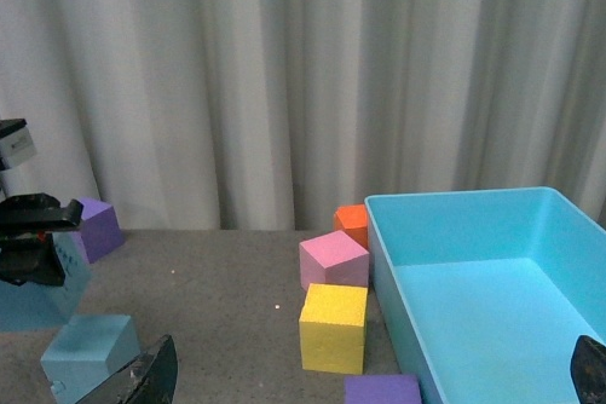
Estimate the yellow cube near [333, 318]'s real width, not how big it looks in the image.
about 6.0 centimeters
